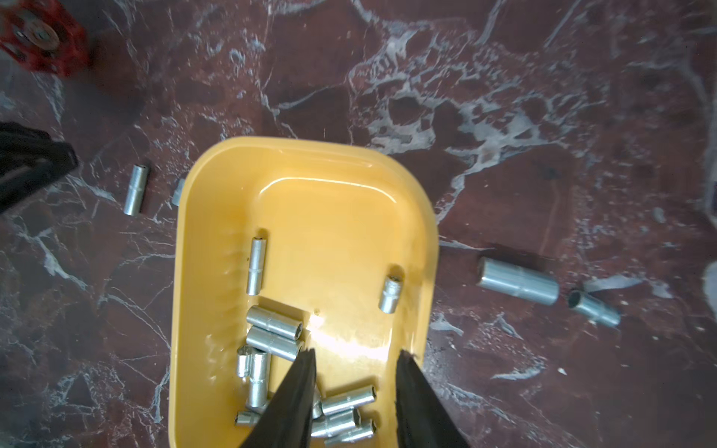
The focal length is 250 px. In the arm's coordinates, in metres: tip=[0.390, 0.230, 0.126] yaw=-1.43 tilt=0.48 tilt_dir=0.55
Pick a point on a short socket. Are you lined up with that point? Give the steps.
Short socket: pixel (392, 285)
Spot straight below the gripper: (380, 285)
Offset right in the picture: about 0.009 m
Offset up in the picture: about 0.003 m
Picture right, in the arm's axes = (cos(yaw), sin(yaw)) = (cos(-1.43), sin(-1.43)) = (0.140, -0.990)
Picture up, in the arm's axes = (-sin(yaw), cos(yaw)) = (0.990, 0.140)
Move = offset right * picture right + offset up * picture up = 0.009 * (0.140, -0.990) + 0.003 * (0.990, 0.140) = (0.004, -0.008) m
Target = tip + move = (0.390, 0.230) + (0.004, -0.008) = (0.394, 0.222) m
Distance to move = sqrt(0.004^2 + (-0.008)^2) = 0.009 m
Lined up (within 0.02 m)? 0.009 < 0.02, so yes
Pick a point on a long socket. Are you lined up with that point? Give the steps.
Long socket: pixel (362, 395)
Spot straight below the gripper: (380, 285)
Offset right in the picture: about -0.013 m
Offset up in the picture: about -0.085 m
Picture right, in the arm's axes = (cos(yaw), sin(yaw)) = (cos(-1.43), sin(-1.43)) = (0.140, -0.990)
Picture up, in the arm's axes = (-sin(yaw), cos(yaw)) = (0.990, 0.140)
Move = offset right * picture right + offset up * picture up = -0.013 * (0.140, -0.990) + (-0.085) * (0.990, 0.140) = (-0.086, 0.001) m
Target = tip + move = (0.390, 0.230) + (-0.086, 0.001) = (0.304, 0.231) m
Distance to move = sqrt((-0.086)^2 + 0.001^2) = 0.086 m
Lined up (within 0.02 m)? 0.086 >= 0.02, so no
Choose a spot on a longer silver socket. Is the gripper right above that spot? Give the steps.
Longer silver socket: pixel (514, 280)
Spot straight below the gripper: (380, 285)
Offset right in the picture: about 0.090 m
Offset up in the picture: about 0.011 m
Picture right, in the arm's axes = (cos(yaw), sin(yaw)) = (cos(-1.43), sin(-1.43)) = (0.140, -0.990)
Picture up, in the arm's axes = (-sin(yaw), cos(yaw)) = (0.990, 0.140)
Move = offset right * picture right + offset up * picture up = 0.090 * (0.140, -0.990) + 0.011 * (0.990, 0.140) = (0.023, -0.088) m
Target = tip + move = (0.390, 0.230) + (0.023, -0.088) = (0.413, 0.142) m
Distance to move = sqrt(0.023^2 + (-0.088)^2) = 0.091 m
Lined up (within 0.02 m)? 0.091 >= 0.02, so no
